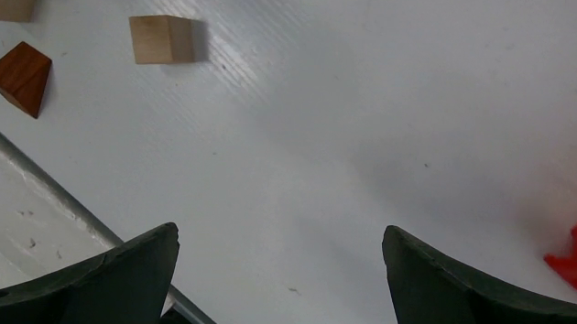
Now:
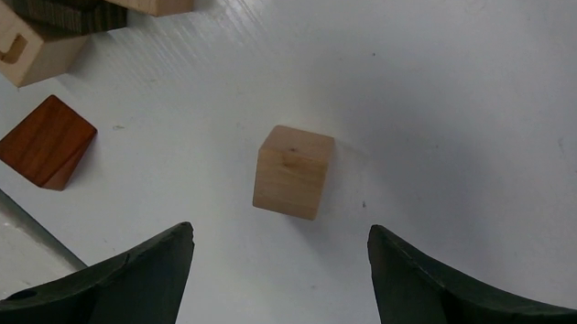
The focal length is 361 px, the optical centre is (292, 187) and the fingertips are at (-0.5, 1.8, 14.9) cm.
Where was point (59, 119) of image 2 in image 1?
[26, 54]
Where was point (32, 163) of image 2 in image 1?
[8, 80]
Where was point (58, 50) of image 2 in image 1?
out of view
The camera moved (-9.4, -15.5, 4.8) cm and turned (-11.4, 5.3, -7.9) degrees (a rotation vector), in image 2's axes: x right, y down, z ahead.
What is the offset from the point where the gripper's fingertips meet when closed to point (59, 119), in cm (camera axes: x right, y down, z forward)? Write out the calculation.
Match in image 1: (26, 54)
Lens distortion: small
With the camera's turn undone = (26, 54) rotated by (11.4, -5.3, 7.9) degrees = (-35, -98)
Disparity in y = -98 − 119 = -217 px
Pixels from centre = -98 − 187 = -285 px
Depth = (focal length × move down − pixels from centre × move ahead) / disparity = (361 × (-15.5) − (-285) × 4.8) / (-217) = (-5595.5 − (-1368)) / (-217) = -4227.5 / (-217) = 19.5 cm
Right of the camera = (x − centre x) × depth / focal length = (59 − 292) × 19.5 / 361 = -12.6 cm
Down from the camera = (y − centre y) × depth / focal length = (119 − 187) × 19.5 / 361 = -3.7 cm
From the fingertips = (right, down, depth) − fingertips = (-12.6, -3.7, 19.5) − (-0.5, 1.8, 14.9) = (-12.1, -5.5, 4.6) cm
Between the fingers? no
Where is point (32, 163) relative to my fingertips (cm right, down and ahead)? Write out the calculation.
Match in image 1: (8, 80)
Lens distortion: small
With the camera's turn undone = (8, 80) rotated by (11.4, -5.3, 7.9) degrees = (-58, -68)
Disparity in y = -68 − 163 = -231 px
Pixels from centre = -68 − 187 = -255 px
Depth = (focal length × move down − pixels from centre × move ahead) / disparity = (361 × (-15.5) − (-255) × 4.8) / (-231) = (-5595.5 − (-1224)) / (-231) = -4371.5 / (-231) = 18.9 cm
Right of the camera = (x − centre x) × depth / focal length = (32 − 292) × 18.9 / 361 = -13.6 cm
Down from the camera = (y − centre y) × depth / focal length = (163 − 187) × 18.9 / 361 = -1.3 cm
From the fingertips = (right, down, depth) − fingertips = (-13.6, -1.3, 18.9) − (-0.5, 1.8, 14.9) = (-13.1, -3.1, 4.0) cm
Between the fingers? no
